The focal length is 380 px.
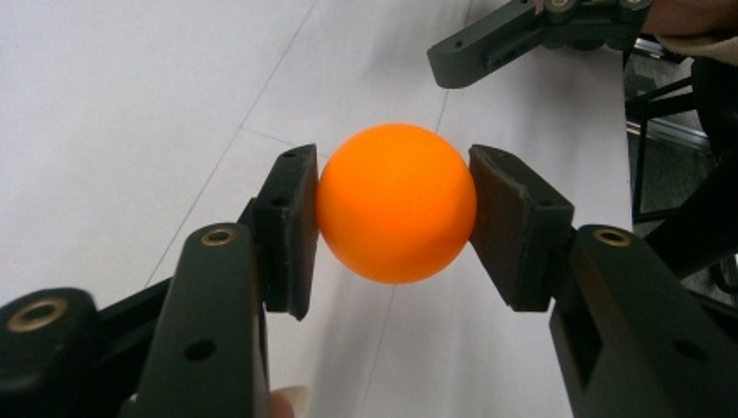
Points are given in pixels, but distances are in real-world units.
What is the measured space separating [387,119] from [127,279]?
0.138m

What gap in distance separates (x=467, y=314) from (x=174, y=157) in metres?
0.146

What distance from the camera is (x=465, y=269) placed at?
166mm

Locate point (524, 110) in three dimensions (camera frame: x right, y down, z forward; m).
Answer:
(0.089, -0.057, 0.216)

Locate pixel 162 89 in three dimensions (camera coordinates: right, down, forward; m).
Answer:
(-0.103, -0.060, 0.187)

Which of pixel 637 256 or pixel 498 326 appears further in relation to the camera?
pixel 498 326

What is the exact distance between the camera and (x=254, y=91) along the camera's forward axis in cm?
19.5

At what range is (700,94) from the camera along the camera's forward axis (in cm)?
23.4

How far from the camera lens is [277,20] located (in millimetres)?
223

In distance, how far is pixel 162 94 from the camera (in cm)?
18.5

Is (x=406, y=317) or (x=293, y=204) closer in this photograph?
(x=293, y=204)

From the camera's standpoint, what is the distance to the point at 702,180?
1.093 m

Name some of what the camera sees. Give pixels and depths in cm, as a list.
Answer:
- small orange ball (397, 215): 7.6 cm

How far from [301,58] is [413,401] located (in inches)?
7.08

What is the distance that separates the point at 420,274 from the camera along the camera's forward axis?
8.4cm

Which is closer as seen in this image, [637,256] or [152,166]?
[637,256]

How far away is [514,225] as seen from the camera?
0.078 m

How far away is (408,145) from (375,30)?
0.176 meters
